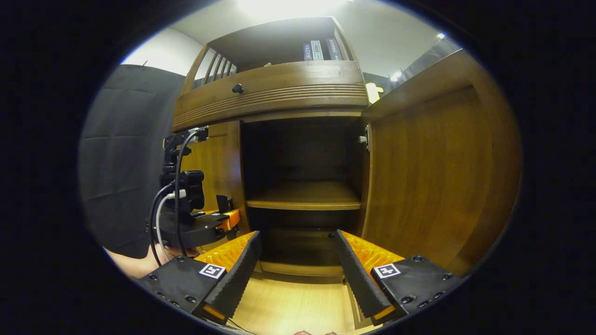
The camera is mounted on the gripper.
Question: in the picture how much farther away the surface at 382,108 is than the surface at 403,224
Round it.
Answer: 4 cm

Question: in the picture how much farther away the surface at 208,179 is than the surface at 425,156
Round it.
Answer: 23 cm

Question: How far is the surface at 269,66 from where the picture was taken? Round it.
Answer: 28 cm

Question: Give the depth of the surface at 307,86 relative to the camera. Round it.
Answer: 27 cm

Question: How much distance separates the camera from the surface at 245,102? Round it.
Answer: 30 cm

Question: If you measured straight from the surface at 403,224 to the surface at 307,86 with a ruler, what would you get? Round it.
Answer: 33 cm

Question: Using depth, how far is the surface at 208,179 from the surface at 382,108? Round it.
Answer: 41 cm

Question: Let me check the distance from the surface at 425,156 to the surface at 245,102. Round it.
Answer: 35 cm

